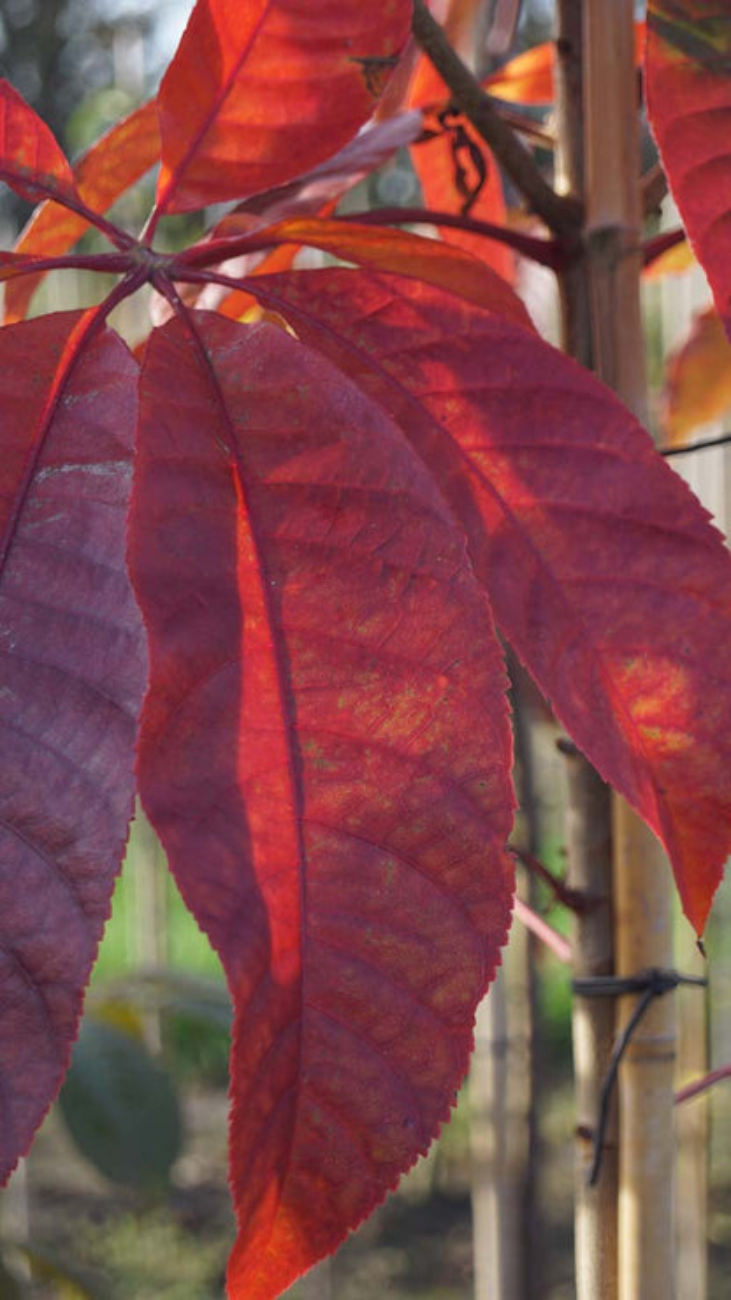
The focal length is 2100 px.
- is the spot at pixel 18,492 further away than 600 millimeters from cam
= no
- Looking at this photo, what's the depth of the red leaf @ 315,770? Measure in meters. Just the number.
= 0.300
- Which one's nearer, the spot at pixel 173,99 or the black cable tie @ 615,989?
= spot at pixel 173,99
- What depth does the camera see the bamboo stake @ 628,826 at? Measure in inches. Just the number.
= 14.9
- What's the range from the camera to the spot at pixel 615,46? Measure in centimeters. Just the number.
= 37.9
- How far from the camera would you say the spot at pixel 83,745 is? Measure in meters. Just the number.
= 0.287
